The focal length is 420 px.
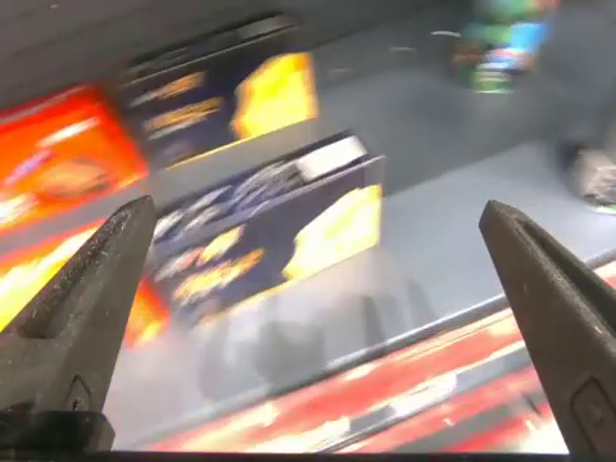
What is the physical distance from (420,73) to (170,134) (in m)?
0.28

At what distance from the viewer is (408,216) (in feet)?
1.23

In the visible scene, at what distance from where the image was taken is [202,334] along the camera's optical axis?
0.33 meters

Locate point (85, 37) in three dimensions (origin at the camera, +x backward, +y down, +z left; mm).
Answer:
(-348, -163, 188)

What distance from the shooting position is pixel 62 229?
1.331 ft

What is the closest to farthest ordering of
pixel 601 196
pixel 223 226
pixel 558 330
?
1. pixel 558 330
2. pixel 223 226
3. pixel 601 196

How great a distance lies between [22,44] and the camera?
0.33m

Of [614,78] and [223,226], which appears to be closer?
[223,226]

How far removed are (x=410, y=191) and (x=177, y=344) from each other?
9.43 inches

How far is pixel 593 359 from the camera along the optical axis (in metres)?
0.08

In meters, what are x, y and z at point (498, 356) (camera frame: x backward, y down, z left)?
(-0.329, 0.095, -0.145)

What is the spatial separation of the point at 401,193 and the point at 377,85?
0.16m

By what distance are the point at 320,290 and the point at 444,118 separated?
0.752 ft

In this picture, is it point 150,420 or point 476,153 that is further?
point 476,153

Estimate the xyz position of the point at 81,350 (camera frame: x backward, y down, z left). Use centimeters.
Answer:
(-7.4, 2.2, 4.1)

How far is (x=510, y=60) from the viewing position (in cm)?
41.4

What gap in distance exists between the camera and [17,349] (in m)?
0.07

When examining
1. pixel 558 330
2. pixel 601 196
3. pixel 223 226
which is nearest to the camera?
pixel 558 330

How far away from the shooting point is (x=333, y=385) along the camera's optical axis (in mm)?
301

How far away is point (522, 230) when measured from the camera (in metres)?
0.10

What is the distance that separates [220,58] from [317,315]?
23.6 cm

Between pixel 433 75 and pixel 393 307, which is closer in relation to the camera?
pixel 393 307

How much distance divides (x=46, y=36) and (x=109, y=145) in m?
0.10
